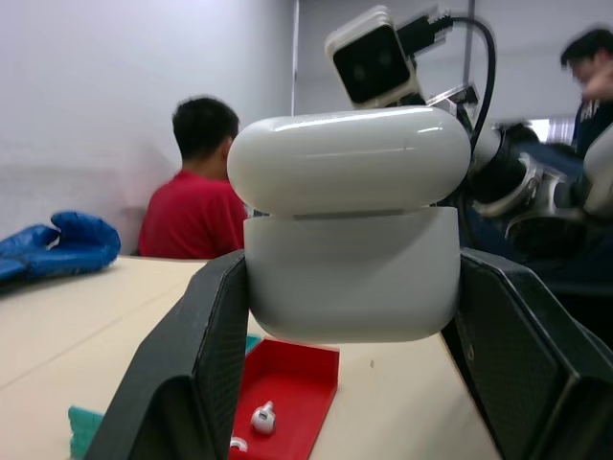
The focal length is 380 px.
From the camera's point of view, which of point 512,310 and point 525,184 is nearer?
point 512,310

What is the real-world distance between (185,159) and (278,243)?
108.0 cm

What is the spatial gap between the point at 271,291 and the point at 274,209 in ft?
0.064

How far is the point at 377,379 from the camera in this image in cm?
37.2

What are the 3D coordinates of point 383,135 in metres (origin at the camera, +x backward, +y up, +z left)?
(-0.077, 0.020, -0.016)

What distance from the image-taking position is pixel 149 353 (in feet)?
0.205

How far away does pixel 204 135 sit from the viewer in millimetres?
1054

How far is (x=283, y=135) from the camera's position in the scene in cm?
7.9

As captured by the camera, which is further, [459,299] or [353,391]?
[353,391]

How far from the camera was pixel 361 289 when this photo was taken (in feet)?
0.283

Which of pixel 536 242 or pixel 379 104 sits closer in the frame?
pixel 379 104

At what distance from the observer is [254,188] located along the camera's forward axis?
0.082 meters

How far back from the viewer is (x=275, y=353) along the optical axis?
0.352 metres

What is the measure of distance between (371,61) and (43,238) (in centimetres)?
84.1

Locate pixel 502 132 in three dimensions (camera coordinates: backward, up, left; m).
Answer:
(-0.337, 0.091, -0.180)

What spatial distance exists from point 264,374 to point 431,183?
31.2 cm

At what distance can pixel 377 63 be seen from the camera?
241mm

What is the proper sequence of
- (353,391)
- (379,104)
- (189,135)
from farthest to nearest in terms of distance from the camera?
(189,135) > (353,391) > (379,104)

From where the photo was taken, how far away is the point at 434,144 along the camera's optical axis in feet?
0.248

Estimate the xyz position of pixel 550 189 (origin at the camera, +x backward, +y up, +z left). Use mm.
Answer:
(-350, 41, -232)

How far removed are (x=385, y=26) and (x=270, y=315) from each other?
212 millimetres

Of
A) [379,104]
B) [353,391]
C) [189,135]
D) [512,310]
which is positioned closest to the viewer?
[512,310]
